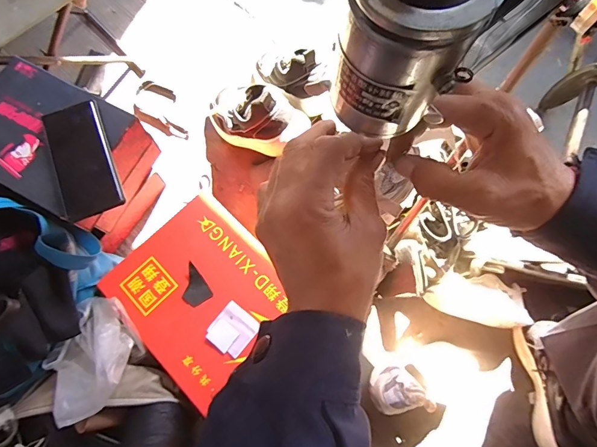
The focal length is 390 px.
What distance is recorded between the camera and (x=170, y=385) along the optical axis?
1.859 feet

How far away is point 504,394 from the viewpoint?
678 mm

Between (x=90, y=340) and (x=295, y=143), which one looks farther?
(x=90, y=340)

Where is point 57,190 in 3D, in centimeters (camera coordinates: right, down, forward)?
(-31.4, -4.4, 48.2)

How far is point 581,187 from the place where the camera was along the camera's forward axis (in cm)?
26.2

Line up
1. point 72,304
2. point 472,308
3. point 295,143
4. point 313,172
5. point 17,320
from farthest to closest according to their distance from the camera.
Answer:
1. point 472,308
2. point 72,304
3. point 17,320
4. point 295,143
5. point 313,172

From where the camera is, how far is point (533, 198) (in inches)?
9.91

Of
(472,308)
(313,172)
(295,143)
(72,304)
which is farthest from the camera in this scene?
(472,308)

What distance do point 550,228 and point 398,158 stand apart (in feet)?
0.369

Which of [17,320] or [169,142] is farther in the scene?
[169,142]

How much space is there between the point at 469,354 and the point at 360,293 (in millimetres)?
534

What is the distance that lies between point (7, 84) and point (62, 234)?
229mm

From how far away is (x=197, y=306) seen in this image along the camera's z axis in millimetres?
575

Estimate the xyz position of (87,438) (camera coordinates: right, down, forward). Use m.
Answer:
(-0.287, 0.289, 0.531)

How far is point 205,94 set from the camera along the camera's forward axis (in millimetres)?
783

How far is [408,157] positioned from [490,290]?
1.665 ft

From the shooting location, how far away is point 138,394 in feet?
1.786

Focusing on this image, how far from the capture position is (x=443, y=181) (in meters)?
0.256

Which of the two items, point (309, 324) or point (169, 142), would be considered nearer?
point (309, 324)

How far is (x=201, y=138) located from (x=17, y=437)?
0.549 meters

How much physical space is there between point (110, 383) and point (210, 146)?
0.452 metres

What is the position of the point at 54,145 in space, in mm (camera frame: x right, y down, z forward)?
(-326, -105, 491)

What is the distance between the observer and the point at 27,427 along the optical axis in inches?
20.38
